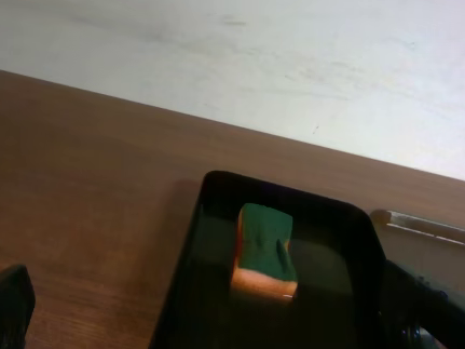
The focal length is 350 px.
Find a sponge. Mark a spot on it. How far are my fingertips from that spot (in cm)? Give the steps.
Where the fingertips would meet: at (205, 281), depth ≈ 9.5 cm
Sponge: at (263, 276), depth ≈ 29.8 cm
Forward = object depth − fingertip depth = 29.8 − 9.5 = 20.3 cm
Right of the fingertips ≈ 4.7 cm
Down from the fingertips ≈ 6.7 cm
Distance = √(forward² + right² + down²) = √(20.3² + 4.7² + 6.7²) = 21.9 cm
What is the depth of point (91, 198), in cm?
38.1
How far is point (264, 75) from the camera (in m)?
0.588
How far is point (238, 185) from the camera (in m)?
0.399
